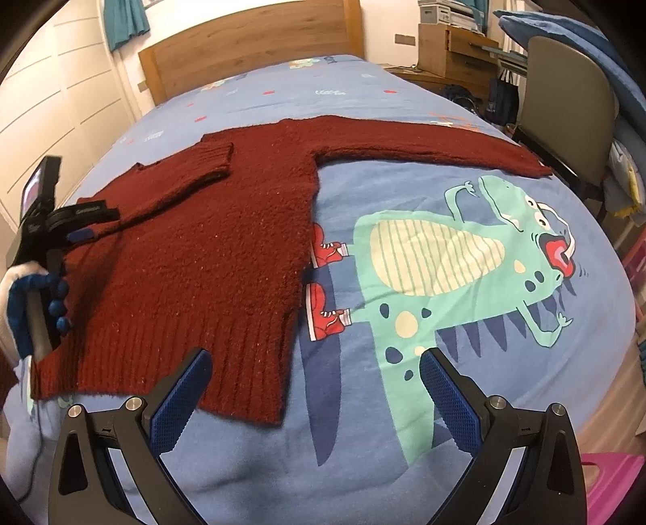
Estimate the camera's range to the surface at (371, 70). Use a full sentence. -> The distance between the lens and the surface at (371, 70) is 80.4 centimeters.
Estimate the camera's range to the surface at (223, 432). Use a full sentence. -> The distance between the lens and the surface at (223, 432) is 14.4 centimeters.
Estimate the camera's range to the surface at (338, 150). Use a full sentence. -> The distance between the lens and the surface at (338, 150) is 28.7 centimeters.
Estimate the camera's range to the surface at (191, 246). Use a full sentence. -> The distance between the lens and the surface at (191, 246) is 22.5 centimeters.
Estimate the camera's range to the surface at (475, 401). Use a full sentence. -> The distance between the lens and the surface at (475, 401) is 6.5 centimeters.
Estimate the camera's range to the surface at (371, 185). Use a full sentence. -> The distance between the lens and the surface at (371, 185) is 26.0 centimeters.
